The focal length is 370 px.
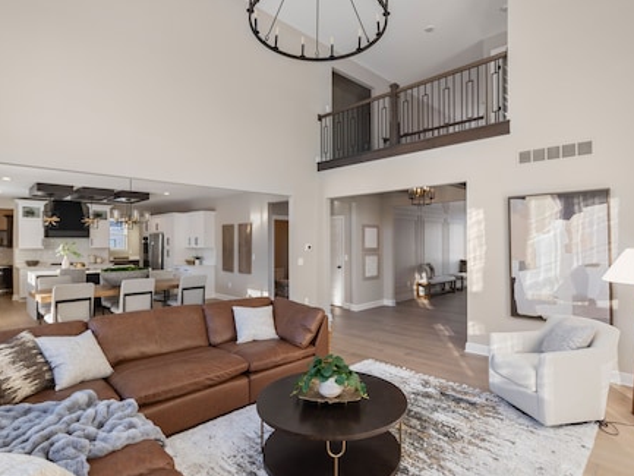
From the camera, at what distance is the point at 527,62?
4490 mm

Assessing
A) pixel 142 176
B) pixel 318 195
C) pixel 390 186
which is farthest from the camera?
pixel 318 195

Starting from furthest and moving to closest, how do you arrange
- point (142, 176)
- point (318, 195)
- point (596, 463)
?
point (318, 195), point (142, 176), point (596, 463)

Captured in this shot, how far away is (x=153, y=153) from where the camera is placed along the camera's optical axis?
16.0 ft

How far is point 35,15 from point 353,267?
21.1ft

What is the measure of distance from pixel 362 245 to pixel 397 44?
13.8 ft

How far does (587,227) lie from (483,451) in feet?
9.27

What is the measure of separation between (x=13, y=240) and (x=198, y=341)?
3.97m

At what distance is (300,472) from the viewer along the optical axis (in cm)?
224

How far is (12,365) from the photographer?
245 cm

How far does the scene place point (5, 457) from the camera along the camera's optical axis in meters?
1.21

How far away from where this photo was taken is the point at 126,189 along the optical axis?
5.15 meters

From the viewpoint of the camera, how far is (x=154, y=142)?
4899 millimetres

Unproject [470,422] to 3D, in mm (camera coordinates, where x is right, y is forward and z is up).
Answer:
(1249, 2963, -1492)

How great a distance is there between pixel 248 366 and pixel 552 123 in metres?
4.32

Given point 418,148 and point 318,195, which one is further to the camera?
point 318,195

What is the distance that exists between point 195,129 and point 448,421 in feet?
15.6

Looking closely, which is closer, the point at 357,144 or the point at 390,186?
the point at 390,186

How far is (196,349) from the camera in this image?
3530 millimetres

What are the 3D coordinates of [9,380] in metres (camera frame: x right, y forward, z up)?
(-1.94, 2.39, -0.90)

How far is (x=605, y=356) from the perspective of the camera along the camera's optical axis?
2.85 m

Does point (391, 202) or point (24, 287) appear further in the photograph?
point (391, 202)

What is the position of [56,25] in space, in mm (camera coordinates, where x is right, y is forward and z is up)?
(-2847, 4124, 2327)
